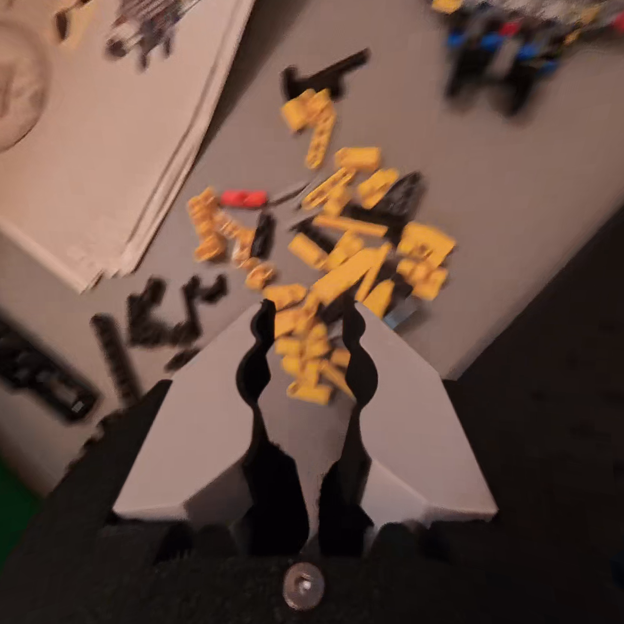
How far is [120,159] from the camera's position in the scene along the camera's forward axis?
22.0cm

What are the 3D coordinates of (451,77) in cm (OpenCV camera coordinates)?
(7.0, -11.4, 18.5)

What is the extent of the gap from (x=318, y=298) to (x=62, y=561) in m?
0.154

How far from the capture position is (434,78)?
0.201 meters

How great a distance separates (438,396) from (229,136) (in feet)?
0.637

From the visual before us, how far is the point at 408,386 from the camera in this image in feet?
0.300

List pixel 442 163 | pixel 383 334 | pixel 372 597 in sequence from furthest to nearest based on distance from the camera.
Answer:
pixel 442 163 > pixel 383 334 > pixel 372 597

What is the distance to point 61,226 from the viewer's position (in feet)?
0.729

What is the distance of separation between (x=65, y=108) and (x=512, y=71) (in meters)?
0.257

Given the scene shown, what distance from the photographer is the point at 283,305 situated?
0.643ft

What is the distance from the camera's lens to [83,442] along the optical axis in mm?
208

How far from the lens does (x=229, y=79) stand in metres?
0.218

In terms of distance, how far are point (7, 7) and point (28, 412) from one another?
259mm

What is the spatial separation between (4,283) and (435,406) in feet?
0.898

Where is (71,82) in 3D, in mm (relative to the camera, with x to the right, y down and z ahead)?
(-148, -139, 229)

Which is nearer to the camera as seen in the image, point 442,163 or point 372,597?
point 372,597

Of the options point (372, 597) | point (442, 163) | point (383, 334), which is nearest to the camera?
point (372, 597)

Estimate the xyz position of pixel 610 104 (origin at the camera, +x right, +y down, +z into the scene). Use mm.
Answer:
(151, -103, 187)

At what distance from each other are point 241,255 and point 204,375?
4.53 inches

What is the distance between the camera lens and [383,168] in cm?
20.0

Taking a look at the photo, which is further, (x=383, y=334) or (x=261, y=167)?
(x=261, y=167)

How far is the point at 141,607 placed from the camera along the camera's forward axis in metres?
0.043
